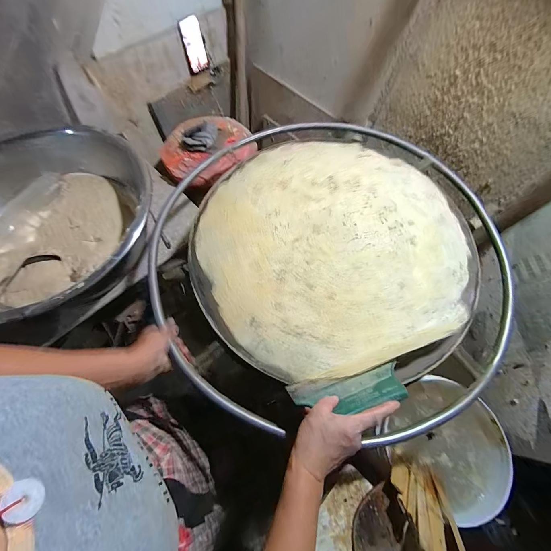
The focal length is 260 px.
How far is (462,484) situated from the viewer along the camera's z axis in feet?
1.962

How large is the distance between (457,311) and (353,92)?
2.890ft

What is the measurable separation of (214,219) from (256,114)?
839 mm

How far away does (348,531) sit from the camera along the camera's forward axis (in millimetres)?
533

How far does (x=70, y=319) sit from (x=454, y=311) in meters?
0.943

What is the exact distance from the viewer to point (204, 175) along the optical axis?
875mm

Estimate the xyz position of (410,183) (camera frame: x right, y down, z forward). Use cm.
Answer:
(34.3, -23.4, 67.1)

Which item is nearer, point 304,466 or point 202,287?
point 304,466

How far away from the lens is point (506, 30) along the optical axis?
569 millimetres

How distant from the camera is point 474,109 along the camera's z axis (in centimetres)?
69.5

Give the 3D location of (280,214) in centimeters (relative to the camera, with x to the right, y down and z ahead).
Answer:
(1.2, -14.4, 62.8)

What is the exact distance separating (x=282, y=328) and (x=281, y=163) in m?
0.437

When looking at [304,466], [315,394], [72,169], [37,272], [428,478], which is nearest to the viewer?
[304,466]

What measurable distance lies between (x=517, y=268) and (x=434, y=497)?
2.079 feet

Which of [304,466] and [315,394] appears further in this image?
[315,394]

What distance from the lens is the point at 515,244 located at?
75.1 centimetres

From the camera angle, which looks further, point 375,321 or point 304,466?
point 375,321

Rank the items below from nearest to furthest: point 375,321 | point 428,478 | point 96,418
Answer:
point 96,418, point 375,321, point 428,478

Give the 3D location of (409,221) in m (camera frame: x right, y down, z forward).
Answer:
(0.316, -0.127, 0.622)

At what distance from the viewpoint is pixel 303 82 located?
1.074m

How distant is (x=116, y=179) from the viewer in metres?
0.886

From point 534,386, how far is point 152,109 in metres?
1.510

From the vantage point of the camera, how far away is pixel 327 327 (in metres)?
0.521
